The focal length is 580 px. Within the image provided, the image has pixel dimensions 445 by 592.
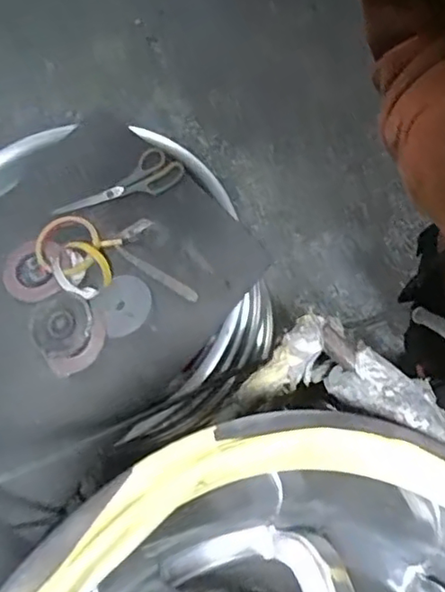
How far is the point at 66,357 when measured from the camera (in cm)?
82.5

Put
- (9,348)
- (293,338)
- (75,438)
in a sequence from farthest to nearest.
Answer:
1. (9,348)
2. (75,438)
3. (293,338)

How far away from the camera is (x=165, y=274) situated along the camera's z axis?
2.773ft

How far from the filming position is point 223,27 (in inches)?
58.27

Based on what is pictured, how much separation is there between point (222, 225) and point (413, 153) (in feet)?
2.156

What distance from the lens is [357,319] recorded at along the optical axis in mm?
1165

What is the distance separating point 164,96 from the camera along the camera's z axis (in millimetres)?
1383

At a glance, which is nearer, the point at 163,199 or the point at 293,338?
the point at 293,338

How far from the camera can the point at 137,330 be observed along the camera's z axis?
2.711ft

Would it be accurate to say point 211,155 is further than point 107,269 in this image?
Yes

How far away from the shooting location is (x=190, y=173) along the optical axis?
2.850 feet

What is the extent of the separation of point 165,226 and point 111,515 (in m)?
0.610

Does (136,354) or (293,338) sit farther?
(136,354)

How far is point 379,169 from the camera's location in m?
1.233

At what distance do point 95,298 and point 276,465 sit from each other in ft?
1.671

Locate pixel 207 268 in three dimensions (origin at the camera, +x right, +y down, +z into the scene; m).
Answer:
(-0.017, -0.044, 0.844)

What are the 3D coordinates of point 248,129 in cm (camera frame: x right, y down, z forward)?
(6.5, -39.7, 134.2)

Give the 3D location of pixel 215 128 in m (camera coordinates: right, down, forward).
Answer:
(-0.012, -0.395, 1.331)

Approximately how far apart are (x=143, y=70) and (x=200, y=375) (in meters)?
0.949

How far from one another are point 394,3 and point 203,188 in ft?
2.079

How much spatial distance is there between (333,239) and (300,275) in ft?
0.351

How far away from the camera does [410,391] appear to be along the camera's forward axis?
0.458m

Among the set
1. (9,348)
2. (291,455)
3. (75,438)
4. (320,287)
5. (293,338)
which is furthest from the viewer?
(320,287)
